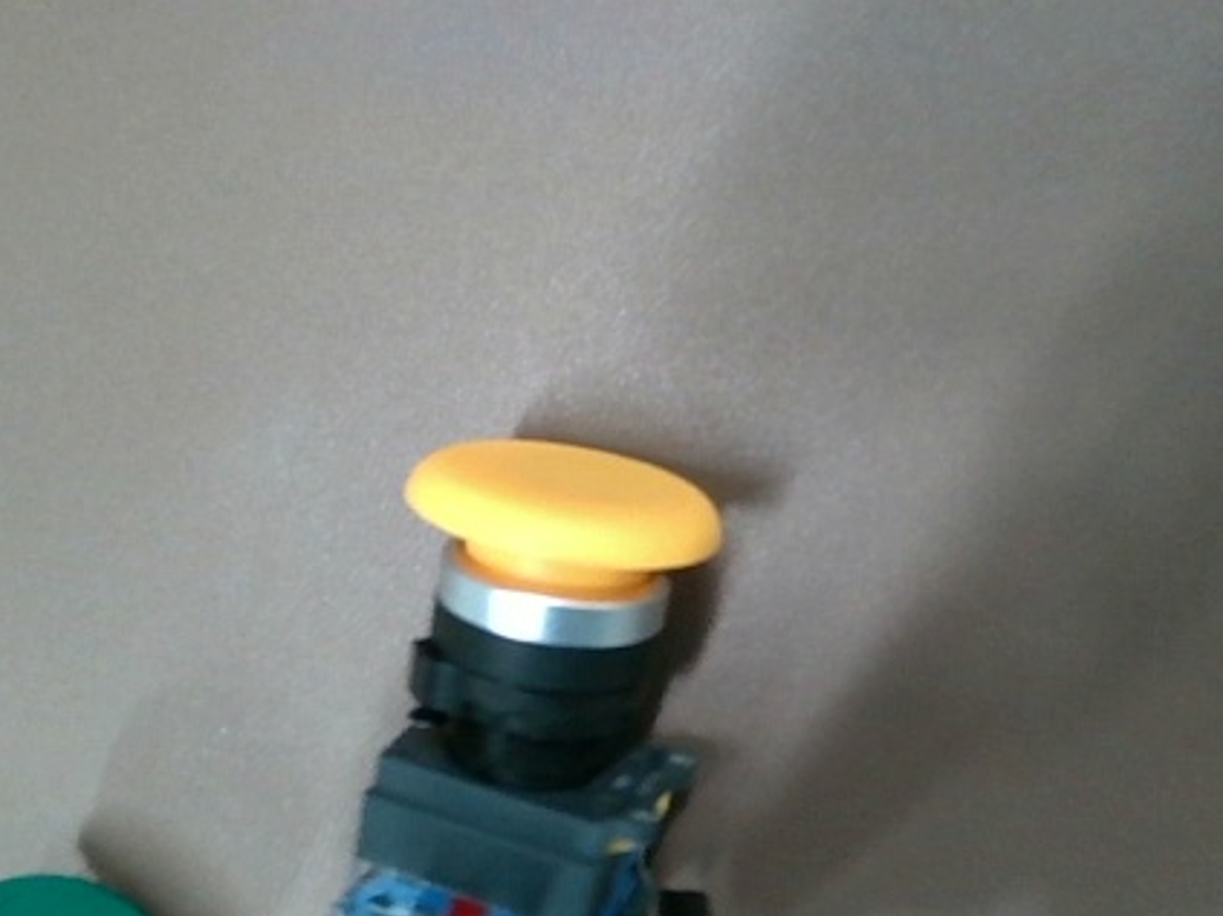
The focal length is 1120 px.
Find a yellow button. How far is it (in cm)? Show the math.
Position in the image: (547, 515)
Endpoints: (405, 493), (718, 545)
Size in pixels = √((718 − 405)² + (545 − 493)²) = 317 px
Real size ≈ 3.4 cm
Depth = focal length × real size ÷ size in pixels = 1120 × 3.4 ÷ 317 = 12.0 cm
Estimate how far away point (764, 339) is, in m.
0.15
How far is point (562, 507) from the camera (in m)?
0.12
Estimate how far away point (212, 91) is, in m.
0.16
